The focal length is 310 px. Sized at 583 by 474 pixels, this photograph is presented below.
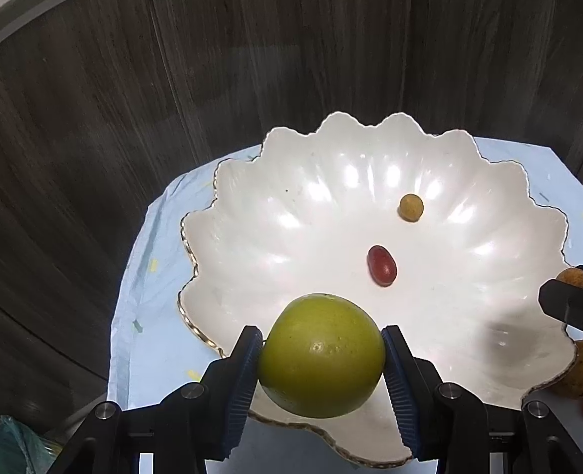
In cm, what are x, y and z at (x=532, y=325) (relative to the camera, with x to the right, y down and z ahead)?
(16.3, 5.9, 15.5)

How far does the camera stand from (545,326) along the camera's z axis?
143 mm

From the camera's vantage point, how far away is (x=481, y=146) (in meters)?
0.339

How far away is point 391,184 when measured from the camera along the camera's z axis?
27.8 cm

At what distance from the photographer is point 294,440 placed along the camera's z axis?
0.533 feet

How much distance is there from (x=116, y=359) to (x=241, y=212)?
0.158m

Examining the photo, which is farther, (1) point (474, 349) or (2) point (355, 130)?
(2) point (355, 130)

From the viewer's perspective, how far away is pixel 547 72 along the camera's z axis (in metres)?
0.285

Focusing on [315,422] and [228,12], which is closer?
[315,422]

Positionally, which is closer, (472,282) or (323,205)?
(472,282)

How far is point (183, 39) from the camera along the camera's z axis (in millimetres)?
290

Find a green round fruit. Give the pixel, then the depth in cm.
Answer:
(322, 357), 8.8 cm

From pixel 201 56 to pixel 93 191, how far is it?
0.214m

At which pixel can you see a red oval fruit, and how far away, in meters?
(382, 265), 0.217 meters

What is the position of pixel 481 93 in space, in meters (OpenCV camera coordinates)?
(0.318, -0.255, 0.412)

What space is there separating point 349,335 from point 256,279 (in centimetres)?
14.0

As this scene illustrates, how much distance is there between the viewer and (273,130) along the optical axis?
0.854 ft

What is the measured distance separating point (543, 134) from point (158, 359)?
0.580 metres

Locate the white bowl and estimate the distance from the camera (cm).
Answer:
(499, 215), 22.4 cm

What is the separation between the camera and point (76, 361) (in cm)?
44.9

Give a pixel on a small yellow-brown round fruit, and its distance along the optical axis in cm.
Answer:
(410, 208), 25.1 cm
